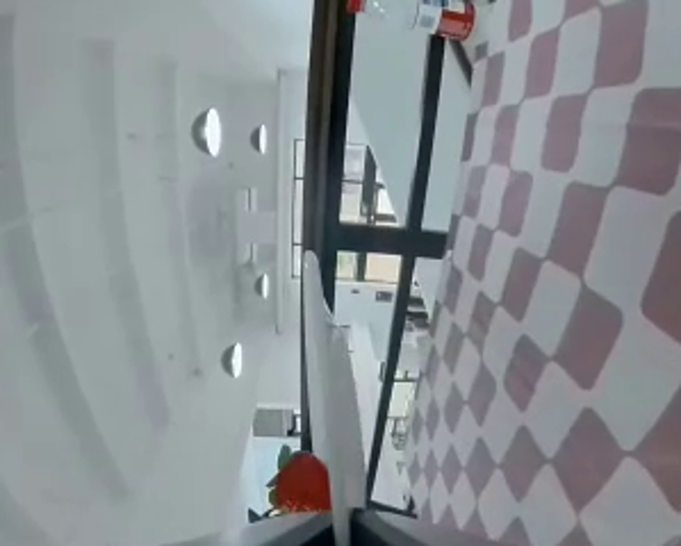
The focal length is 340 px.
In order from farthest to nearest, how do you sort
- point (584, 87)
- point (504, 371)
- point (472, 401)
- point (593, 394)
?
point (472, 401) > point (504, 371) > point (584, 87) > point (593, 394)

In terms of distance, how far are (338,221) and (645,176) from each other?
2.033 ft

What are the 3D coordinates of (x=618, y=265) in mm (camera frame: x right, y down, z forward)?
(248, -18, 264)

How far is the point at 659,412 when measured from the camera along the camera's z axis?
19.1cm

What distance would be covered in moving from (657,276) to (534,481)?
27.0 centimetres

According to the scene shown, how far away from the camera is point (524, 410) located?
37.6 cm

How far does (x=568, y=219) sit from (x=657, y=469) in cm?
26.4

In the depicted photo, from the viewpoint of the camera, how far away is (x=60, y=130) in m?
2.871

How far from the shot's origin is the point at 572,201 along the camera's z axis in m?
0.338

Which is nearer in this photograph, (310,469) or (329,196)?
(310,469)

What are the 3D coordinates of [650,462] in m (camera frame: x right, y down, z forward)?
(0.243, 0.135, 0.184)

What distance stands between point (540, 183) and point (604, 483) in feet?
1.143

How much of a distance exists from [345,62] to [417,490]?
995mm

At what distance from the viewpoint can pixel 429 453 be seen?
0.695 meters

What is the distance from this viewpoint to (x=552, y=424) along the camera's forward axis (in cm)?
31.9

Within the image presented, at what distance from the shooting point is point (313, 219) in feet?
2.589

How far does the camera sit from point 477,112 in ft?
1.985

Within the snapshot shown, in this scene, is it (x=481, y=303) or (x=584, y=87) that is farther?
(x=481, y=303)

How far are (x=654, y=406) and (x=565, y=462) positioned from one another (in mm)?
129

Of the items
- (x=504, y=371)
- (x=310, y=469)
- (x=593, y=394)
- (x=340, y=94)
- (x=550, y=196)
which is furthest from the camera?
(x=340, y=94)

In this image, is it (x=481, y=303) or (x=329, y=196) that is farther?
(x=329, y=196)

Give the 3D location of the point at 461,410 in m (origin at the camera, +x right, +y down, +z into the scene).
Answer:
(0.220, 0.243, 0.567)

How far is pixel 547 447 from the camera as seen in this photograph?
0.318m
